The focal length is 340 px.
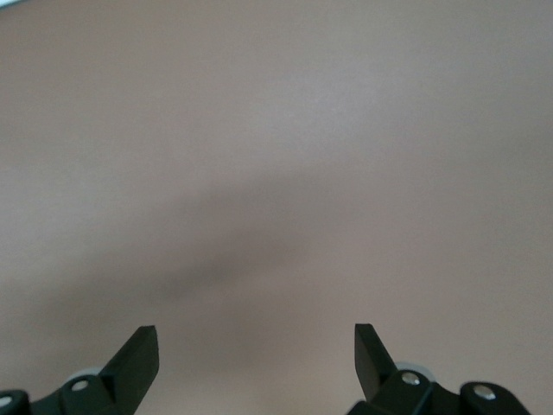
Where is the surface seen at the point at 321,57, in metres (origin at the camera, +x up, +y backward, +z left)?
(0.232, -0.510, -0.066)

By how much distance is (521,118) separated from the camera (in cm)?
52.0

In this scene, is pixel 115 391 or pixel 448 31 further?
pixel 448 31

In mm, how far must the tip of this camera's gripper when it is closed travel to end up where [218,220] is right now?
413

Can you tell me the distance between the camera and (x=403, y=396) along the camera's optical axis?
0.097 metres

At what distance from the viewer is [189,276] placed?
586mm

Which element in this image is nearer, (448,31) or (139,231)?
(448,31)

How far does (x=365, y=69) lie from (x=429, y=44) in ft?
0.338

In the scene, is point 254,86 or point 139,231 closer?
point 254,86

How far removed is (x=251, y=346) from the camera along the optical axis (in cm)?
61.0

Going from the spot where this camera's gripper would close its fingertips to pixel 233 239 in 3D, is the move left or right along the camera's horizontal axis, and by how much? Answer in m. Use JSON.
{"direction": "left", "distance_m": 0.066}

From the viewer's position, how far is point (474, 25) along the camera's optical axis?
49.5cm

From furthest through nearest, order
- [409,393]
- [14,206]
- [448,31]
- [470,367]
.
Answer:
[470,367] → [14,206] → [448,31] → [409,393]

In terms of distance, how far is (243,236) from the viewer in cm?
56.9

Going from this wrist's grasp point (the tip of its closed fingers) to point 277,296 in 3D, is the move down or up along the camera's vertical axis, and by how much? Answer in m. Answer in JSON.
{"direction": "down", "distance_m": 0.094}

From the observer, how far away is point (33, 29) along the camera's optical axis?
51.1 centimetres

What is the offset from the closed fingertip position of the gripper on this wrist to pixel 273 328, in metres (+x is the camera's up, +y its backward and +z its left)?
(-0.157, -0.438, -0.001)

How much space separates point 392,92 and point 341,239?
0.813 ft

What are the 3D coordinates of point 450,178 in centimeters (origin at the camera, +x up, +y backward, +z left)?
(4.9, -54.1, -28.0)

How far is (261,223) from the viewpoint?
564mm

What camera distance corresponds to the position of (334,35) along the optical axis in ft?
1.650

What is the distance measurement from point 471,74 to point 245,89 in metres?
0.348

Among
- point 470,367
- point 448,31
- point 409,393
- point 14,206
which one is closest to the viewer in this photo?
point 409,393

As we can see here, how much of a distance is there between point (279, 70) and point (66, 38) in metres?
0.334

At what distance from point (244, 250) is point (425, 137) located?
0.349m

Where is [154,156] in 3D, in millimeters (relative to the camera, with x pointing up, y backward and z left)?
(85, -546, 204)

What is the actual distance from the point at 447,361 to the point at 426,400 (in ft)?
2.023
